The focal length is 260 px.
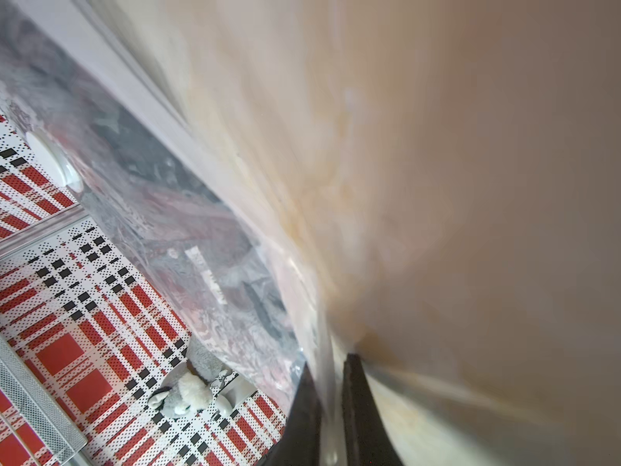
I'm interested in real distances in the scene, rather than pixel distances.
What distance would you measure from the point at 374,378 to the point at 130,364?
86.2cm

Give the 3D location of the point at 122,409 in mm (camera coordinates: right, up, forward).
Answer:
(-481, -421, 715)

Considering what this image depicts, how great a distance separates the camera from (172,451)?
727 mm

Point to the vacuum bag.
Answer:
[197,282]

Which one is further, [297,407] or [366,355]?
[366,355]

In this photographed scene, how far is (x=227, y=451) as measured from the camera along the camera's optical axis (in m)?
0.765

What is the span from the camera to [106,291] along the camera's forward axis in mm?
764

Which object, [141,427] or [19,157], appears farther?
[141,427]

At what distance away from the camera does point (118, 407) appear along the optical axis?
0.712m

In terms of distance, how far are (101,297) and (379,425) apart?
36.00 inches

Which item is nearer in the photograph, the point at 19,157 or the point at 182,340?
the point at 19,157

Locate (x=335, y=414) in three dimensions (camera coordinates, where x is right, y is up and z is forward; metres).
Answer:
(0.007, -0.043, 0.067)

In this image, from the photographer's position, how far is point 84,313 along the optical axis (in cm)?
73.8

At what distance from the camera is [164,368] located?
0.764 m

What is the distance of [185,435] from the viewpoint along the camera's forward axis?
0.744 meters

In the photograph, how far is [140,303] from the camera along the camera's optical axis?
0.782 meters

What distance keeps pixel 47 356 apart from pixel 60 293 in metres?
0.140

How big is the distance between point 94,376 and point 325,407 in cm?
88.8
